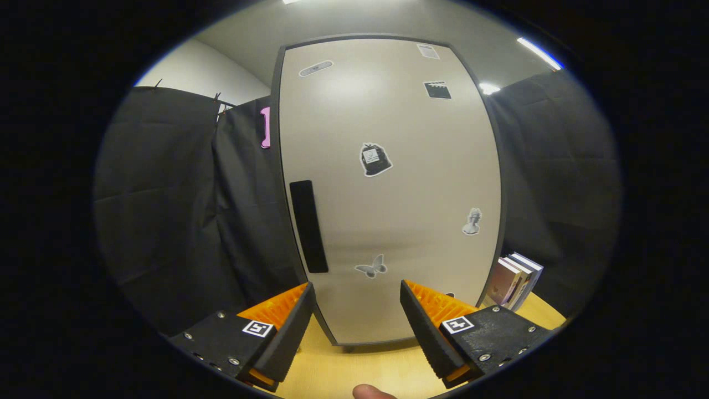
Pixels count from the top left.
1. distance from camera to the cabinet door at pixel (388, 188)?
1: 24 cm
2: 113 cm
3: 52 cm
1
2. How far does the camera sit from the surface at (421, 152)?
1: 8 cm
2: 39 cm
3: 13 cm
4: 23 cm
4
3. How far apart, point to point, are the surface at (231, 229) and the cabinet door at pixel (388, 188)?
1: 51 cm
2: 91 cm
2
